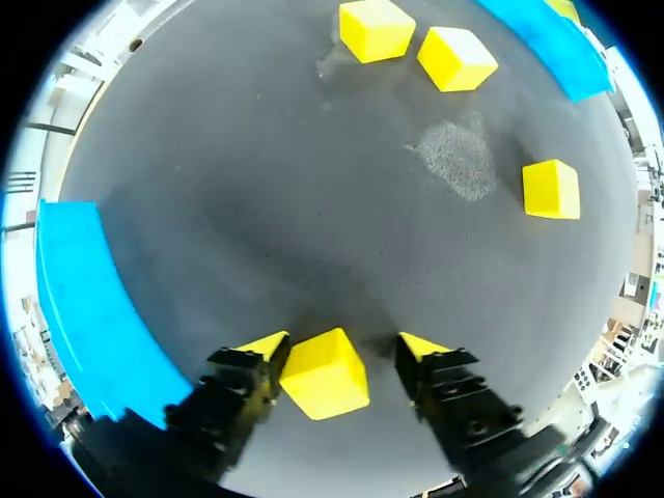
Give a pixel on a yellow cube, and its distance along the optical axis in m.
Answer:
[324, 375], 0.075 m

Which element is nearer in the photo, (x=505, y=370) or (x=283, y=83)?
(x=283, y=83)

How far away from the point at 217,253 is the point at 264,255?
26 mm

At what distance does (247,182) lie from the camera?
0.312 feet

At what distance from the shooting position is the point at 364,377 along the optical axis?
9.4 centimetres

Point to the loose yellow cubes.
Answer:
[376,27]

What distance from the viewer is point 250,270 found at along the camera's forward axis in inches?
3.95

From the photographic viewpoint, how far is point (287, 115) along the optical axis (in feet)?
0.300

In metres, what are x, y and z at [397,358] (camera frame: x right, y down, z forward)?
(0.029, 0.054, 0.102)

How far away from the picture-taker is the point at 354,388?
7.7cm

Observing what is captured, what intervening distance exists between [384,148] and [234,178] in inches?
2.93

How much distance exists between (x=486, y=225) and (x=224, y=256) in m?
0.139

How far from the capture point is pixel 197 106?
3.43 inches

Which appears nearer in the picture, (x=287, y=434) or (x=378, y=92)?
(x=378, y=92)

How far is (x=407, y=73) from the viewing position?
88 millimetres

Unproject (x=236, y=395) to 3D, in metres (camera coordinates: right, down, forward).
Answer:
(-0.036, 0.048, 0.056)

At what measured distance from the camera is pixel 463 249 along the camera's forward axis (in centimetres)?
10.1

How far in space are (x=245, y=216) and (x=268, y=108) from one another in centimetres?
5.8
